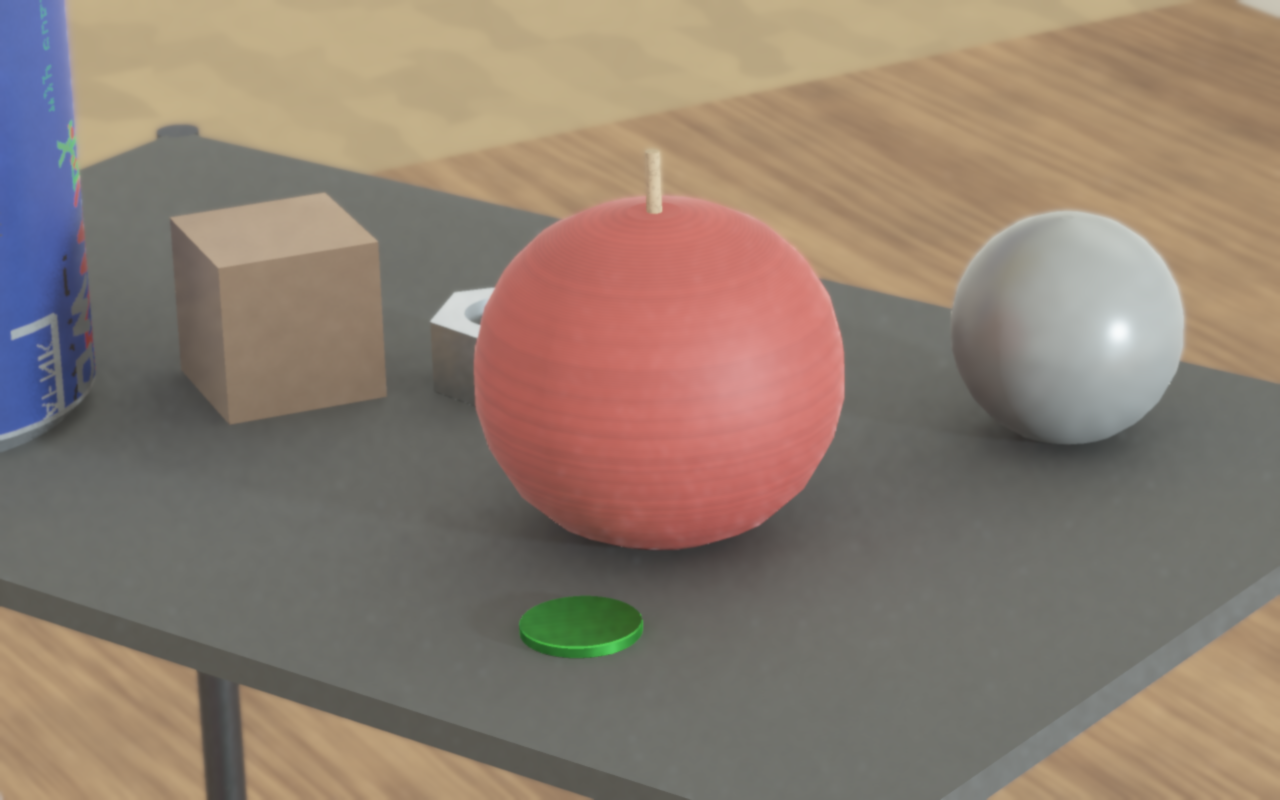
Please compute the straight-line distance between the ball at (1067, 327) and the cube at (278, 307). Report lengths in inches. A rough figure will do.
around 6 inches
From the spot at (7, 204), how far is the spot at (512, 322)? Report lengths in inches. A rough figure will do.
around 4 inches
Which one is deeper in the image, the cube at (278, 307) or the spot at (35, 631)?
the spot at (35, 631)
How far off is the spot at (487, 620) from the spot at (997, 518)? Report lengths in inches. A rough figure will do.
around 4 inches
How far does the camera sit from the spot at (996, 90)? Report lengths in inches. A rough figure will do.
around 68 inches
